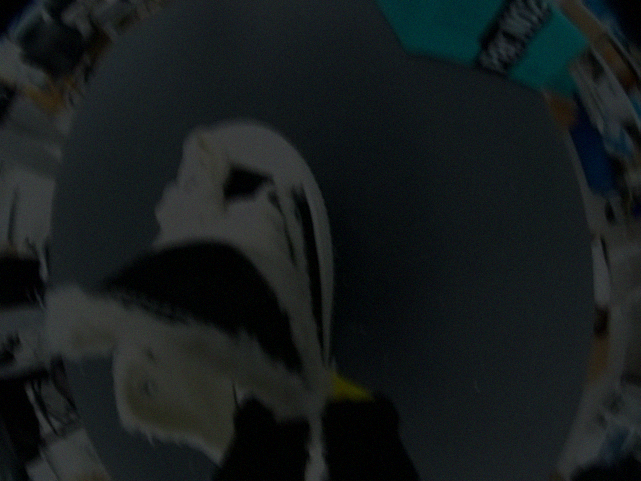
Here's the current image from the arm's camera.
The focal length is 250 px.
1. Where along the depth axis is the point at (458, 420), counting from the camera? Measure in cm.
The point at (458, 420) lies at roughly 15.3 centimetres from the camera.
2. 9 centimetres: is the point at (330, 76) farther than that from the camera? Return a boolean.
True
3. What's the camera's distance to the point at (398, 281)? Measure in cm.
The distance between the lens and the point at (398, 281) is 17.2 centimetres.
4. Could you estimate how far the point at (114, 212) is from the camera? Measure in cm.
The distance between the camera and the point at (114, 212) comes out to 18.5 centimetres.
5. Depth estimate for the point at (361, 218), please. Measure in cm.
Relative to the camera, the point at (361, 218) sits at a depth of 17.9 centimetres.
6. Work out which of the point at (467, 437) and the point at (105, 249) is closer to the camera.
Between the point at (105, 249) and the point at (467, 437), the nearer to the camera turns out to be the point at (467, 437).
